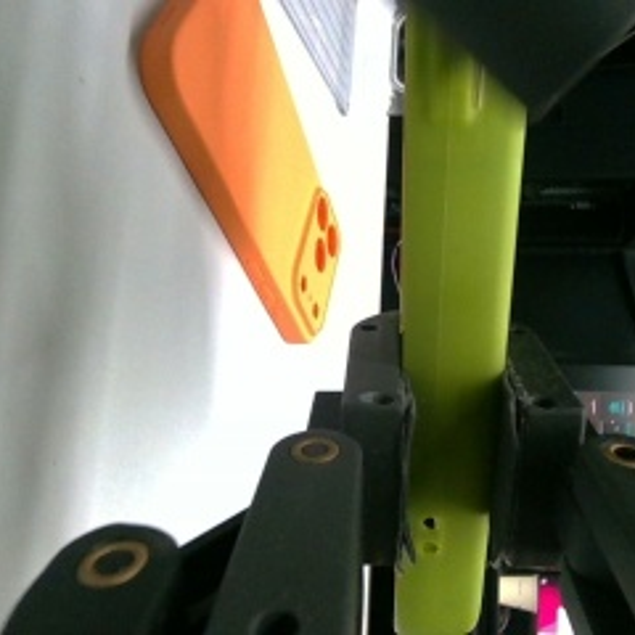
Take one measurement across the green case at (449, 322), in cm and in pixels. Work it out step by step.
True size ≈ 1.4 cm
Edge pixels: (404, 322), (507, 324)
Size in the image = sqrt((507 - 404)^2 + (324 - 322)^2) = 103 px
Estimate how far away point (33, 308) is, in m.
0.13
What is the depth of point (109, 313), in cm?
15.2
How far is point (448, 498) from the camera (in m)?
0.09
